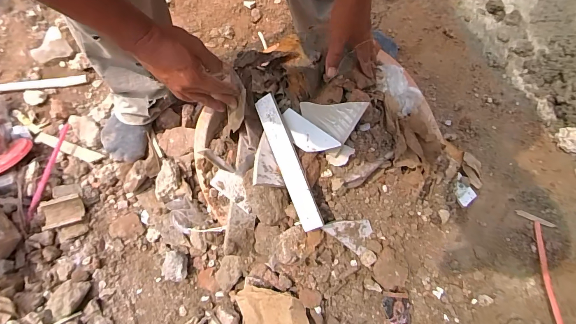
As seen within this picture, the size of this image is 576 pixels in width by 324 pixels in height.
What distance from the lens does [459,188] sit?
0.64 m

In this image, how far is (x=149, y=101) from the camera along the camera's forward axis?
0.66 metres

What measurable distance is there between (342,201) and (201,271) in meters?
0.30

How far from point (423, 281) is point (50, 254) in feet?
2.24

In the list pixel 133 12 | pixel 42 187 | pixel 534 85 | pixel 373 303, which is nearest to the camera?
pixel 133 12

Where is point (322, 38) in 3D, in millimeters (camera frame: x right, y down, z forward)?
(59, -211, 554)

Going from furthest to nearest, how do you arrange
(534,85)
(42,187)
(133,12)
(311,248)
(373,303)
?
(534,85) > (42,187) > (373,303) > (311,248) > (133,12)

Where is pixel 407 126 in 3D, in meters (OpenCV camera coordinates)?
(0.200, -0.059, 0.542)

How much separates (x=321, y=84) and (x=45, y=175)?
573mm

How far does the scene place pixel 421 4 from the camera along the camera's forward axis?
2.713 ft

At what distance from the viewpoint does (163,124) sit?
0.71 m

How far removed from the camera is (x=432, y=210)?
606 millimetres

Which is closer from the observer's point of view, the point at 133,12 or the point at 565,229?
the point at 133,12

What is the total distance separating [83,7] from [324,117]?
33.8 cm

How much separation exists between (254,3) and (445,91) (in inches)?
21.18

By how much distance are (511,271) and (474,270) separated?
0.233 feet

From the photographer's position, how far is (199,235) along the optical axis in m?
0.60

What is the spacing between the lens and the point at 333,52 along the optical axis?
48.3 centimetres

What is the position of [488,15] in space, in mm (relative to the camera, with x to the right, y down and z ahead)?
(507, -372, 817)

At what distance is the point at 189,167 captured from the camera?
0.64m

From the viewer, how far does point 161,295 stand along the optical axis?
1.940ft

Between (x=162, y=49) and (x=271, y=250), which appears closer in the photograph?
(x=162, y=49)

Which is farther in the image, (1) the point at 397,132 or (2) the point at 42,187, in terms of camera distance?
(2) the point at 42,187
